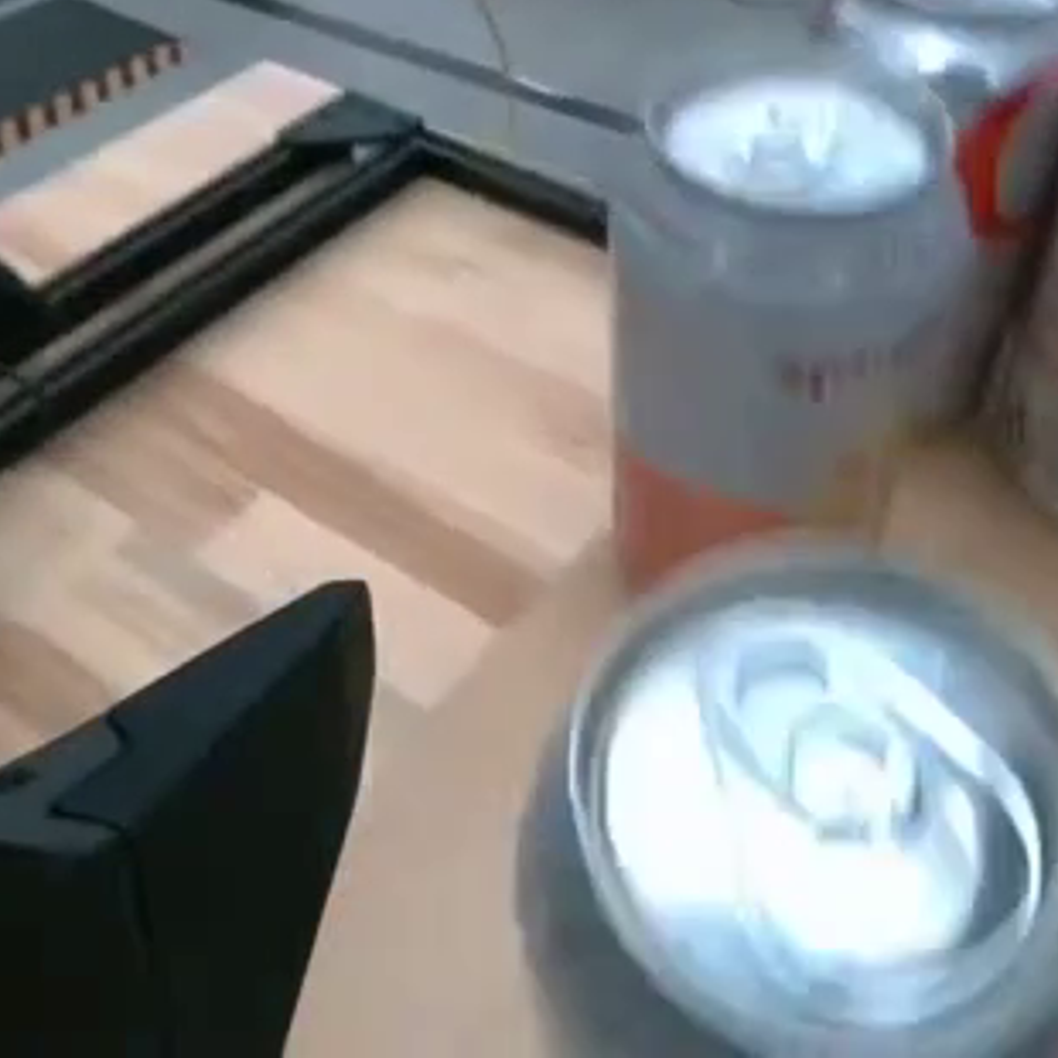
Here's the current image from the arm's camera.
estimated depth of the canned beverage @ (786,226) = 7.0 inches
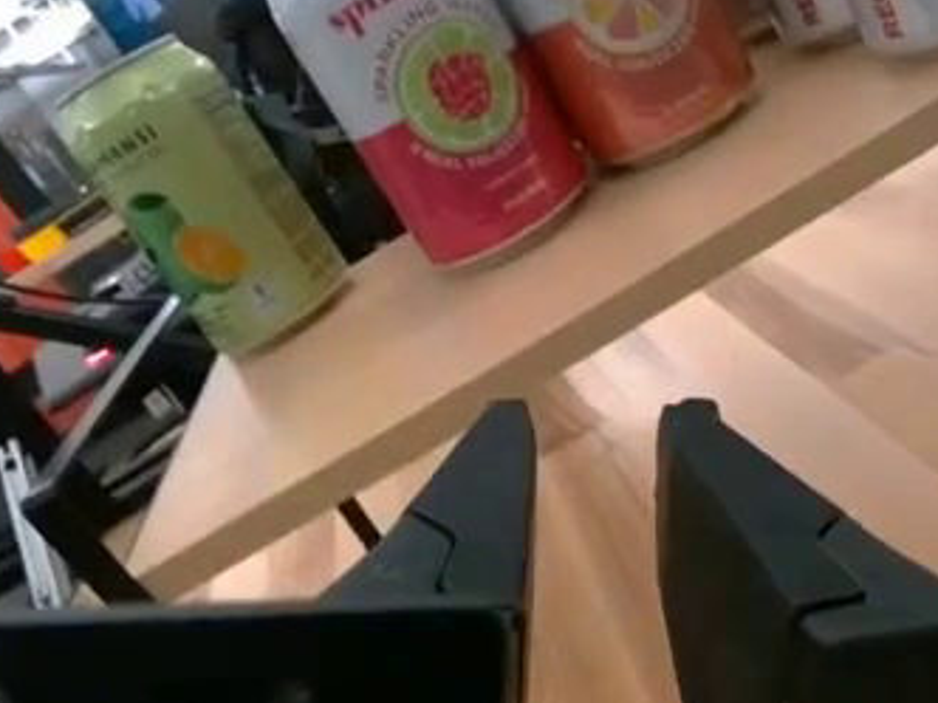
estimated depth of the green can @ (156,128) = 13.8 inches
